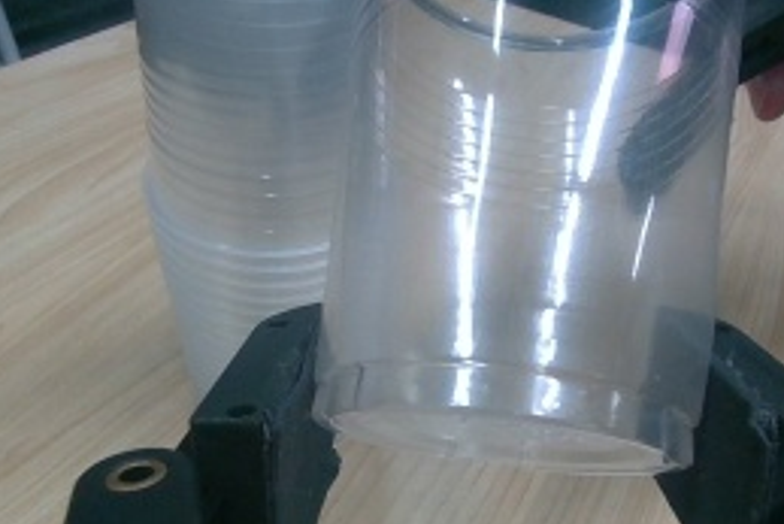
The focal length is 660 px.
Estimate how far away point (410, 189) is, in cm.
8.2
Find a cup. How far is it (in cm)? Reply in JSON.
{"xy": [522, 292], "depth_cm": 7.8}
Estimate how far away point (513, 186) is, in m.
0.079
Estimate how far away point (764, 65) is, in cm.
17.8
